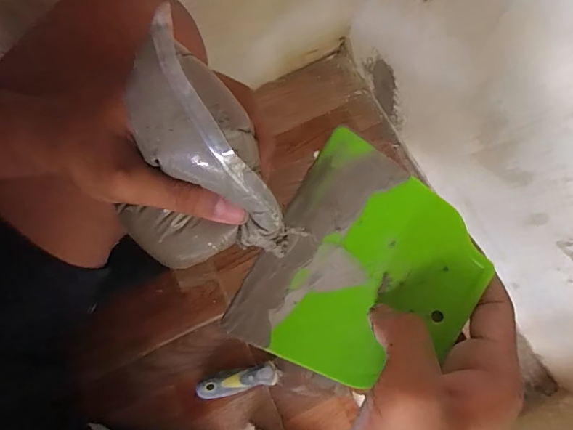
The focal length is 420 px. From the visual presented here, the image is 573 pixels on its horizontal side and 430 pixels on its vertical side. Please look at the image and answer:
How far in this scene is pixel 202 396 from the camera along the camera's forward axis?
1.894ft

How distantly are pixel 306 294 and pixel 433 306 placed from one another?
2.54 inches

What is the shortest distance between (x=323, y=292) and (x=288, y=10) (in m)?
0.48

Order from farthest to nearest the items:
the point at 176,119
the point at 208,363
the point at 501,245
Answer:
the point at 208,363, the point at 501,245, the point at 176,119

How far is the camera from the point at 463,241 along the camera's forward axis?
209 millimetres

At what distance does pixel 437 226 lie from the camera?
0.21 metres

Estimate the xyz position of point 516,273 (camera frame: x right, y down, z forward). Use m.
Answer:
(0.300, 0.076, 0.548)

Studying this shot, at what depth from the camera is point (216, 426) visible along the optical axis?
0.59 meters

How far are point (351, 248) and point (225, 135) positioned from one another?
0.303 ft

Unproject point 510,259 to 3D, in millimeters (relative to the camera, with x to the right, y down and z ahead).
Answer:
(291, 58, 547)

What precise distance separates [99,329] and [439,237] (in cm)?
54.4

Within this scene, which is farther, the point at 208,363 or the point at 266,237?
the point at 208,363

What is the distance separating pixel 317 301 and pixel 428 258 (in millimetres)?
61

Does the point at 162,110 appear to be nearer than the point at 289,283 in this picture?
Yes

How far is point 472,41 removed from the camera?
435 millimetres

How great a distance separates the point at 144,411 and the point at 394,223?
52.5 centimetres

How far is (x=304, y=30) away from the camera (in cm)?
64.5

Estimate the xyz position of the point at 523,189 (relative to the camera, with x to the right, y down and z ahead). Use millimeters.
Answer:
(258, -27, 457)

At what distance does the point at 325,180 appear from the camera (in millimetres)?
233

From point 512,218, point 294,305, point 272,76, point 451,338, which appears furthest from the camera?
point 272,76

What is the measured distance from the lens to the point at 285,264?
229 millimetres

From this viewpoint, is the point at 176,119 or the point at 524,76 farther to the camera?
the point at 524,76

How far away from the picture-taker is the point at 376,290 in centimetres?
21.4
